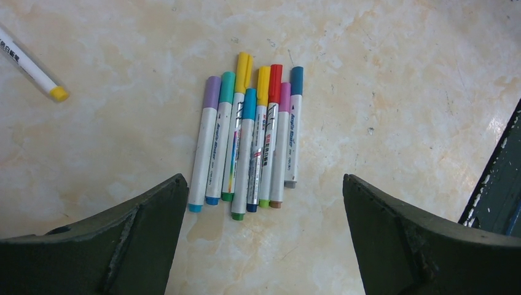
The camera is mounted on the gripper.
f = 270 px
Query: Need to know: does aligning with the purple plastic cap seen at (x=212, y=90) require a leftward move of the jaws? (yes/no)
Result: Yes.
Query: Is 30 centimetres more than the distance from the fingertips to the yellow pen cap seen at (x=263, y=82)? (yes/no)
Result: Yes.
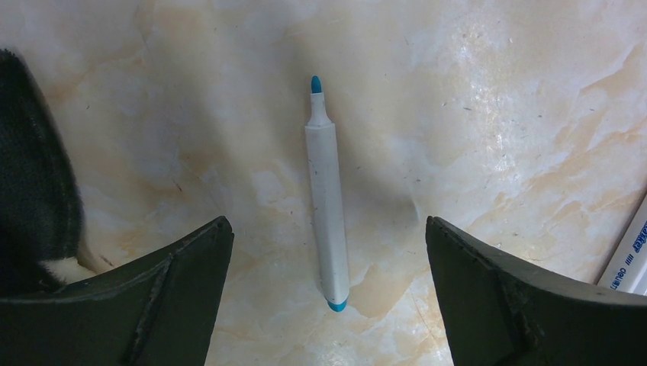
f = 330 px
Query: Is 5 centimetres more than the distance from the fingertips to the blue-tipped pen seen at (x=315, y=84)? (yes/no)
Result: No.
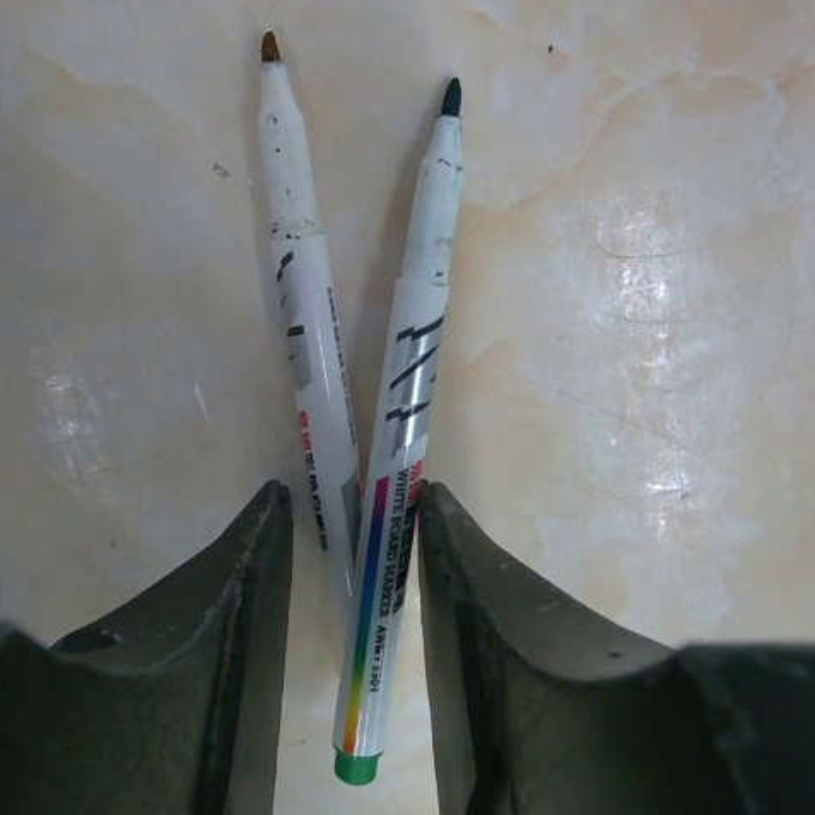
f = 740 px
Query: Is 1.8 centimetres more than the distance from the fingertips to the pen seen at (x=421, y=289)? (yes/no)
Result: No.
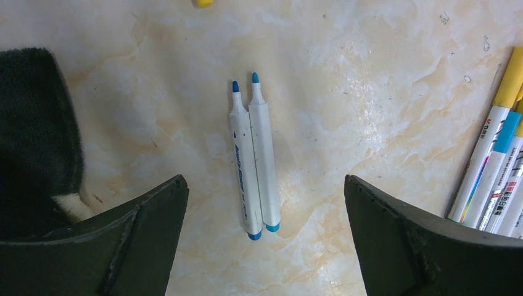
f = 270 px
Query: Is 10 centimetres more than the distance from the fingertips to the white marker pen seen at (x=258, y=107)? (yes/no)
Result: Yes.
